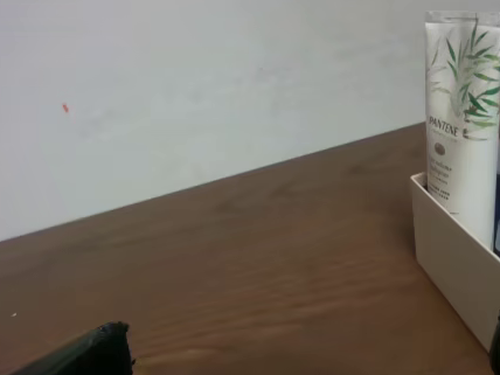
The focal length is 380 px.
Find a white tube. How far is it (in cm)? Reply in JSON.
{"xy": [465, 33], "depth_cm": 22.3}
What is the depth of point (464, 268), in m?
0.26
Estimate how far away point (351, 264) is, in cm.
37.3
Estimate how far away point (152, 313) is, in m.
0.37
